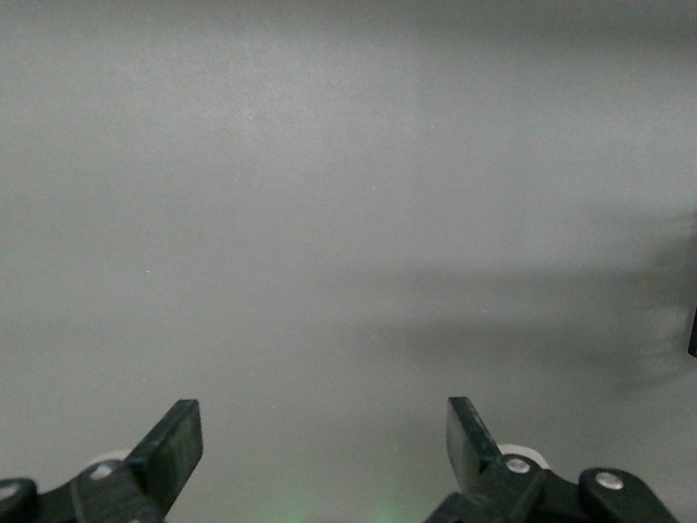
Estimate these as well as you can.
Question: For the point at 620,335 and the point at 468,485, whose distance to the camera is larger? Reply in plain English.
Answer: Checking the point at 620,335 against the point at 468,485, the farther from the camera turns out to be the point at 620,335.

Question: How far from the camera would you say the point at 252,283 is? Reply in plain English.
Answer: The point at 252,283 sits 58.1 cm from the camera.

Question: How far from the point at 252,283 is the point at 224,360? Reply in plain English.
Answer: Measured point to point, the point at 224,360 and the point at 252,283 are 12.3 cm apart.

Question: Camera distance of the point at 173,184? Reply in plain English.
Answer: In this image, the depth of the point at 173,184 is roughly 55.3 cm.

Question: Can you tell me whether the point at 450,53 or the point at 224,360 is closer to the camera? Reply in plain English.
Answer: Comparing how far the point at 450,53 and the point at 224,360 are from the camera, the nearer is the point at 450,53.

